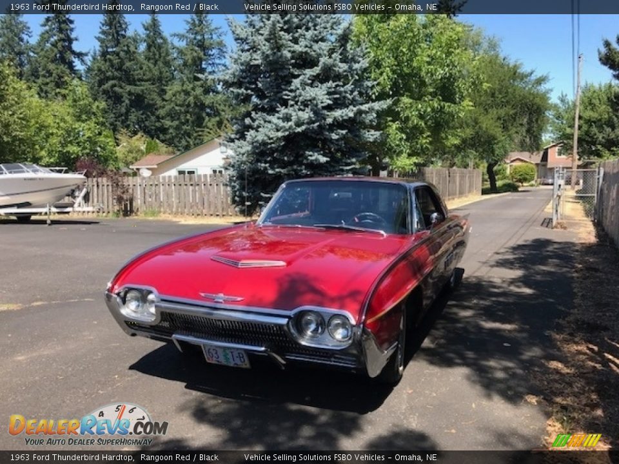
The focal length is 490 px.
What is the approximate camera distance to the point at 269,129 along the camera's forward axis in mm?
13156

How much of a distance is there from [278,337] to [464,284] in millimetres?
5019

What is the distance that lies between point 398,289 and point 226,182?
12759 millimetres

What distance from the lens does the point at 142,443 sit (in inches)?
119

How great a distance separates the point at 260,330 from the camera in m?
3.13

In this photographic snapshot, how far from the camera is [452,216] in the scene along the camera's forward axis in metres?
6.70

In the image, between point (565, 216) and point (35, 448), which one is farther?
point (565, 216)

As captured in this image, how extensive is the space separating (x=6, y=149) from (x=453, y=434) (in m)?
23.5

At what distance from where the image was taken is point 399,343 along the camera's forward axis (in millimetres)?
3713

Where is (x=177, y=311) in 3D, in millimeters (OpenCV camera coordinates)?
(-897, 542, 3305)

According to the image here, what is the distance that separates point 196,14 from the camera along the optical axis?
2232 inches

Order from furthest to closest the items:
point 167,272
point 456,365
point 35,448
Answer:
point 456,365, point 167,272, point 35,448

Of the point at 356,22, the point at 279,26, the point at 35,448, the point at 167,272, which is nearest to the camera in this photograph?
the point at 35,448

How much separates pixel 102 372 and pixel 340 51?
474 inches

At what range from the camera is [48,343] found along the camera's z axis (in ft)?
15.5

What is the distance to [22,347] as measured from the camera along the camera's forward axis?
181 inches

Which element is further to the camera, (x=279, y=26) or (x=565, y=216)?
(x=565, y=216)

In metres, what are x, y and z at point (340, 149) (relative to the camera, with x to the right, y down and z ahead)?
(0.90, -2.39, 14.01)

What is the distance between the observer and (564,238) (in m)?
12.3

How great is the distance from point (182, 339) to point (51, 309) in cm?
342

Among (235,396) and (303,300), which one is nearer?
(303,300)

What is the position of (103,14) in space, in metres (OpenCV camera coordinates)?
(-25.73, -27.18, 60.66)

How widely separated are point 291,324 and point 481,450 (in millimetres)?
1389
